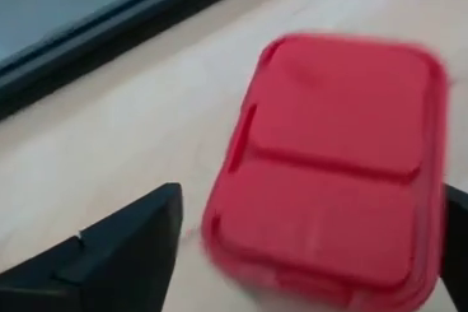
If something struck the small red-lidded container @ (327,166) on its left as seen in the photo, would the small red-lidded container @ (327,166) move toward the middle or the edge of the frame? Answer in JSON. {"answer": "the edge"}
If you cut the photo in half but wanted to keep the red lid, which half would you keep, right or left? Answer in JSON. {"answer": "right"}
